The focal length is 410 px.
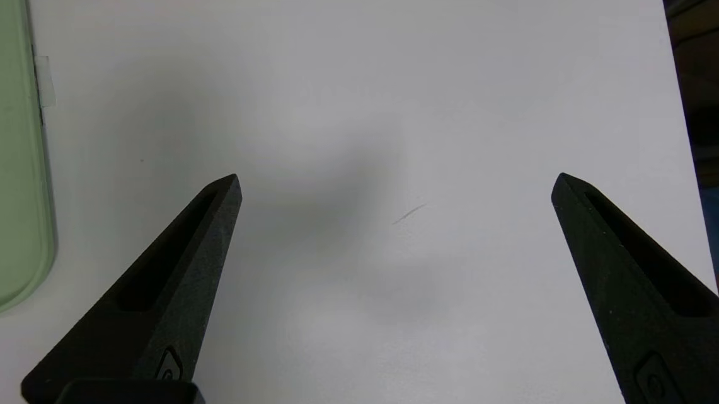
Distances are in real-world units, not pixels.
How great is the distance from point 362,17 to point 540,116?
0.131 metres

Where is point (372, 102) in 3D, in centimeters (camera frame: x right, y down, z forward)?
(0.8, -6.2, 25.3)

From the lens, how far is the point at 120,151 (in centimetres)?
23.4

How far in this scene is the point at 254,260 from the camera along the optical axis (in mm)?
237

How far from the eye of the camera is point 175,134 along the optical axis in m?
0.239

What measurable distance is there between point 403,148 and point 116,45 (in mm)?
181

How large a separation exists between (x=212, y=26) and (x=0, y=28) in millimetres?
116

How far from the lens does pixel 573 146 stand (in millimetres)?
265

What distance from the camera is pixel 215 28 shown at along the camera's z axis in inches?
9.73

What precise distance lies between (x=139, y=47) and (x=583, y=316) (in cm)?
31.7

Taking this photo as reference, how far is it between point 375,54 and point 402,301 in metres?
0.153

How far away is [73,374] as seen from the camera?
60 mm

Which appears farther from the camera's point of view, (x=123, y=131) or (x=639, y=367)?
(x=123, y=131)

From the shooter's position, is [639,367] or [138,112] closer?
[639,367]

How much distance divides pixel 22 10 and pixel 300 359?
25.6 cm

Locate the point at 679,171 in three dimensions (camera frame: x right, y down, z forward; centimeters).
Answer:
(21.5, -2.1, 27.2)

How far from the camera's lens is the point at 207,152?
0.786 ft

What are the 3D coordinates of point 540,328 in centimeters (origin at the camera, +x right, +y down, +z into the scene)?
(11.2, 7.9, 25.2)

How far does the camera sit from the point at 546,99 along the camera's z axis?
26.7cm

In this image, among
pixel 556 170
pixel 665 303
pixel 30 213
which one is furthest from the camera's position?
pixel 556 170

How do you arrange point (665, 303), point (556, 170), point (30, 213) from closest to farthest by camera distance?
point (665, 303), point (30, 213), point (556, 170)

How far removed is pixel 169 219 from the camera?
23.4cm
